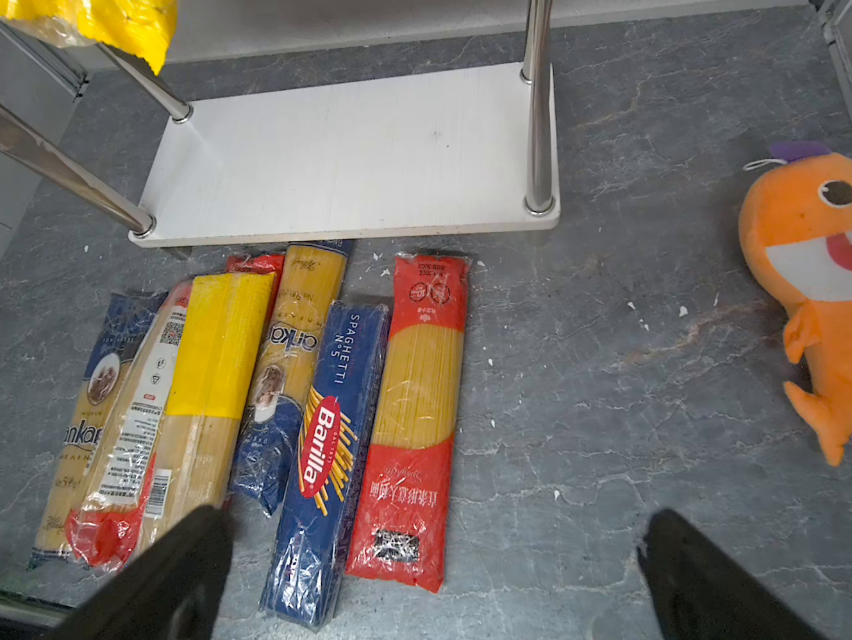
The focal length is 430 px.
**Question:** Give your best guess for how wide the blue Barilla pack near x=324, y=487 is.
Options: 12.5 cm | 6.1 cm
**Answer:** 6.1 cm

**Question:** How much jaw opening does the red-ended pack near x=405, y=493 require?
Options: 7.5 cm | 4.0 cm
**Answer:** 7.5 cm

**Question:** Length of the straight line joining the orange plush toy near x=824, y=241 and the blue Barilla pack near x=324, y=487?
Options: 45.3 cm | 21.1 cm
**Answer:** 45.3 cm

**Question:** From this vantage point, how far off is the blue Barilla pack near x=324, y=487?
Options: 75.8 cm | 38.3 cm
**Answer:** 38.3 cm

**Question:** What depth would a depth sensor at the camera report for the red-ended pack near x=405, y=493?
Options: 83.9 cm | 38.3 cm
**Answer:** 38.3 cm

